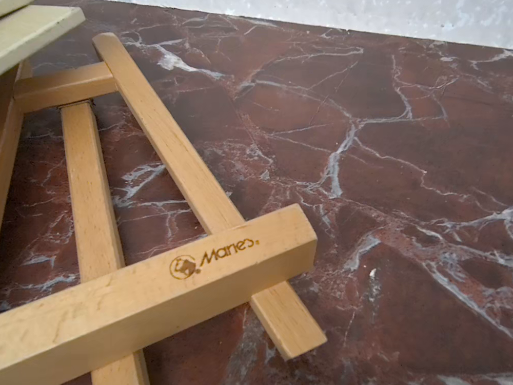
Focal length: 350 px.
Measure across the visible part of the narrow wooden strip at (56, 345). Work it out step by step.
Physical size ≈ 3.4 cm
Edge pixels: (39, 299), (70, 379)
Size in the image = √((70 - 39)² + (379 - 299)²) = 86 px
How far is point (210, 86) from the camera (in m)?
0.300
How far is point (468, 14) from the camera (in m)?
0.372
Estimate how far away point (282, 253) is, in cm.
14.9
